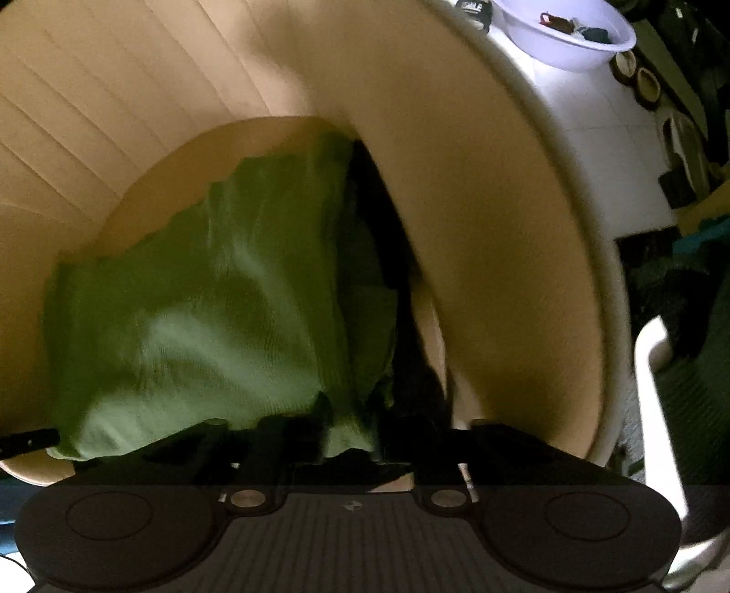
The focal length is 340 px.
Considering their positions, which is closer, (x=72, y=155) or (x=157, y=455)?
(x=157, y=455)

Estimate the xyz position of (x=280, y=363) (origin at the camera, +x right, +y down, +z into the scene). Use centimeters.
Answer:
(-2.2, 1.4, 11.2)

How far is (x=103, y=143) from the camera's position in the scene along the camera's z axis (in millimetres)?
203

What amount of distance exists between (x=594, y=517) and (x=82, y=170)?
1.170ft

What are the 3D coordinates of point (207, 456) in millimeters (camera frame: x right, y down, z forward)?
(-32, 31, 71)

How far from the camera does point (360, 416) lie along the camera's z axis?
4.20 inches

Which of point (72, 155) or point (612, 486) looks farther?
point (72, 155)

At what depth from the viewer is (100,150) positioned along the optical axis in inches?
8.09

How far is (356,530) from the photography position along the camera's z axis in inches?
1.94

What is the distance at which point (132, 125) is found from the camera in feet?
0.66

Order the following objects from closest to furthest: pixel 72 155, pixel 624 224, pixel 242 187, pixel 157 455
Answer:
pixel 157 455
pixel 242 187
pixel 72 155
pixel 624 224

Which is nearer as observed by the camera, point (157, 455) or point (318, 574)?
point (318, 574)

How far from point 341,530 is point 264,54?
9.16 inches

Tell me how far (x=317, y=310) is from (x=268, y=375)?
0.091 ft

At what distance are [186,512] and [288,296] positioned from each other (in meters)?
0.07

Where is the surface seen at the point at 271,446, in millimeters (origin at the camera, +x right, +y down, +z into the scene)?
(-18, 31, 79)

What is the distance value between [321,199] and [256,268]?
34 mm

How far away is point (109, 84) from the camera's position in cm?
16.4

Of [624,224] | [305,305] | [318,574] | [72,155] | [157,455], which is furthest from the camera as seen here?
[624,224]

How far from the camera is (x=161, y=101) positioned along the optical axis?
0.633 ft

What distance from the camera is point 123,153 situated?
21.8cm

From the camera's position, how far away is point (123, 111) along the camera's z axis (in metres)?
0.19
